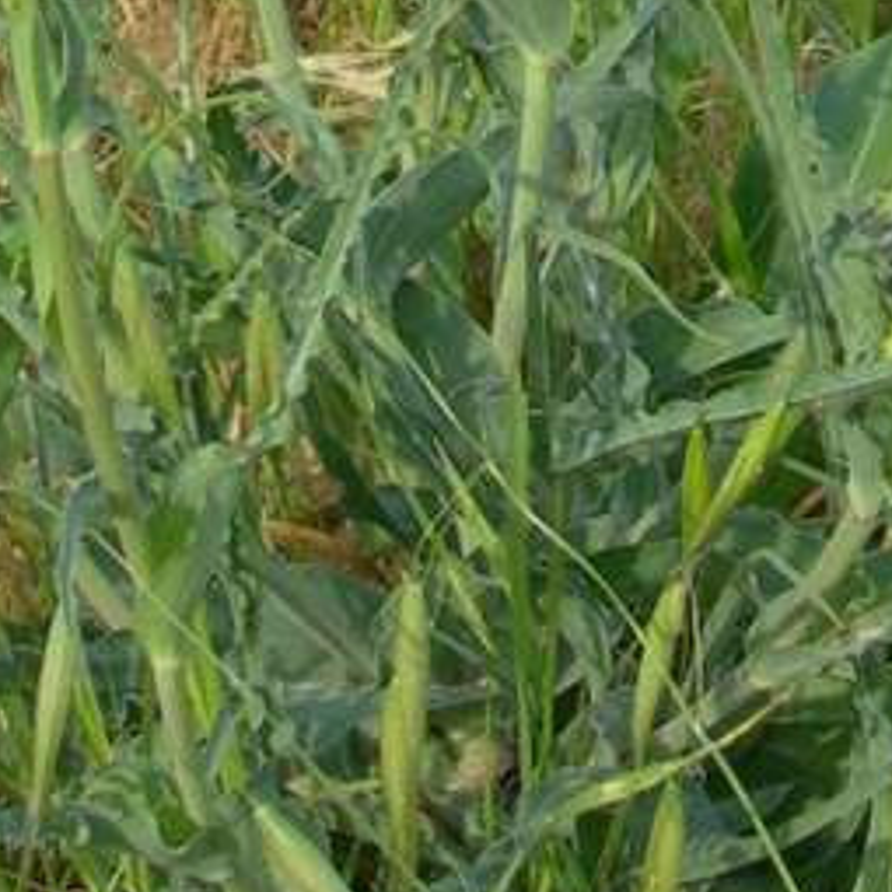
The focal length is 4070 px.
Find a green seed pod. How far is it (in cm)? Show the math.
Pixel: (407, 725)
Edge pixels: (407, 872), (411, 578)
Size in pixels = √((411 - 407)² + (872 - 578)²) = 294 px
Actual size ≈ 3.6 cm
Distance from the camera = focal length · actual size / size in pixels = 4070 · 3.6 / 294 = 49.8 cm
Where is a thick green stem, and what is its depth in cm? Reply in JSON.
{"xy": [36, 47], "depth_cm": 45.0}
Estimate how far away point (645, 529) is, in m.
0.57
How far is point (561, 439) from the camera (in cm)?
55.8
